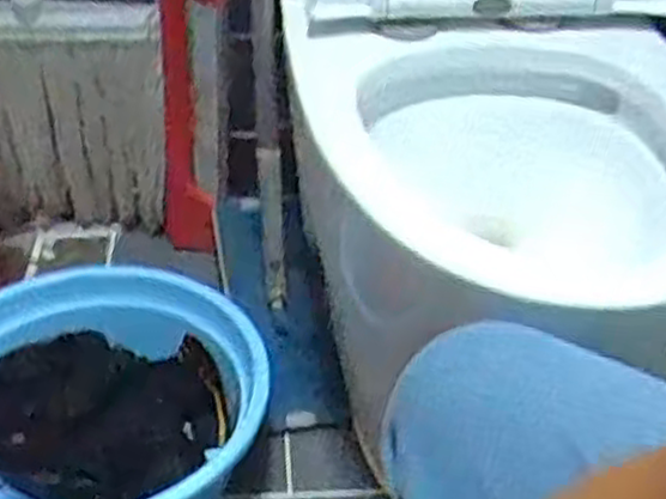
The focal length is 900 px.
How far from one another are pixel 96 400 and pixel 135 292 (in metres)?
0.18

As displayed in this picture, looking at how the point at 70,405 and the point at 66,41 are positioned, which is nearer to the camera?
the point at 70,405

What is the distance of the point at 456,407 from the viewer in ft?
1.79

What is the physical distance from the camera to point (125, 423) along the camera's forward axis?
3.132ft

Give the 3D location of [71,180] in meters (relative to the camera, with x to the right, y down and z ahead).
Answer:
(-0.406, -0.108, 1.381)

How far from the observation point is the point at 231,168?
1.33m

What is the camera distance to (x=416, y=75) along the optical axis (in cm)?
99.3

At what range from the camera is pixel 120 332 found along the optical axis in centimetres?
103.2

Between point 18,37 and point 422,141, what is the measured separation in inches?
22.95

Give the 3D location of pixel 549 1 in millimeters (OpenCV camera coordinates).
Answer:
(232, -267, 988)

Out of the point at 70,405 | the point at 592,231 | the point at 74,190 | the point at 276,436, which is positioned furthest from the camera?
the point at 74,190

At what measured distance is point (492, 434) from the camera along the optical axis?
1.740 feet

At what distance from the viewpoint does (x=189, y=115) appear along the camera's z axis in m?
1.31

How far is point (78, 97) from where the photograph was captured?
4.264 ft

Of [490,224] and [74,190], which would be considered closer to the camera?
[490,224]

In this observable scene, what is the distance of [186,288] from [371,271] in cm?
31.0

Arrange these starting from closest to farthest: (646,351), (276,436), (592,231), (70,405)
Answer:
1. (646,351)
2. (70,405)
3. (276,436)
4. (592,231)

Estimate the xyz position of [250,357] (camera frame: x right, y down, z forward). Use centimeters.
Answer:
(-9.5, 12.5, 103.4)

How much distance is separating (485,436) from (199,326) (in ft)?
1.88

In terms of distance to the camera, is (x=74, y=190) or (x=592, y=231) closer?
(x=592, y=231)

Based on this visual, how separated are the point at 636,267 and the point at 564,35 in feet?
1.14

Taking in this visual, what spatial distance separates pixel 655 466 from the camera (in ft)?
1.26

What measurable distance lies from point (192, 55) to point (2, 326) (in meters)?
0.46
